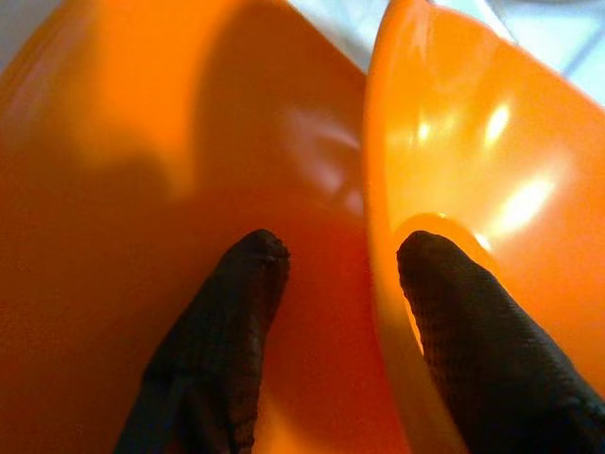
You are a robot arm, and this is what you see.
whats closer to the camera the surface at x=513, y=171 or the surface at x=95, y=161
the surface at x=95, y=161

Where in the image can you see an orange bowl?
x=492, y=189

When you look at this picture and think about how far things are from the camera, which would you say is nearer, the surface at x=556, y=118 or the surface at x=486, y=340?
the surface at x=486, y=340

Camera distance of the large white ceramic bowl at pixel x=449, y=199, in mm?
I don't see the large white ceramic bowl anywhere in the frame.

